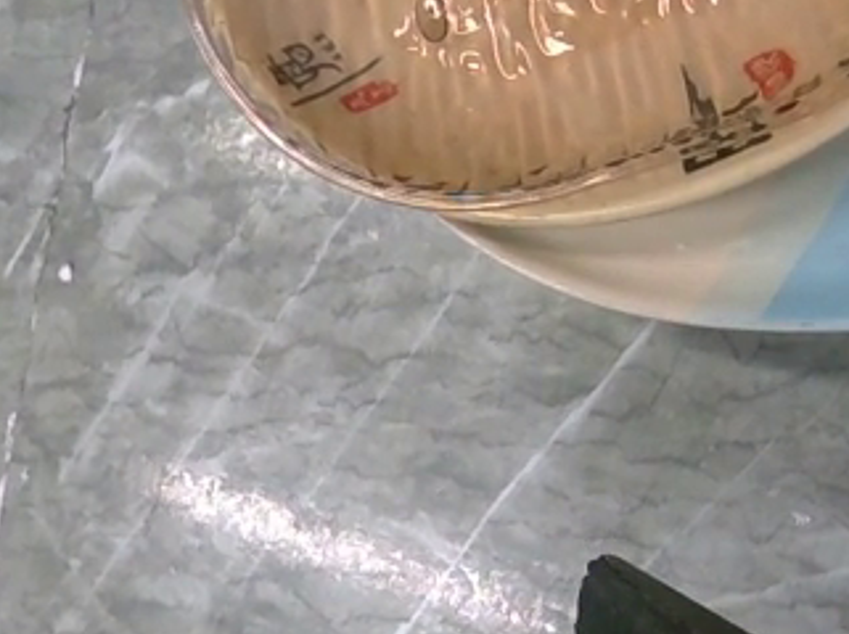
Based on this wrist cam shot, is the tan plate at pixel (503, 19) left of where the TCP is now? Answer yes or no. No
how far away is the tan plate at pixel (503, 19) from the camera in this shot
(Unit: mm) 184
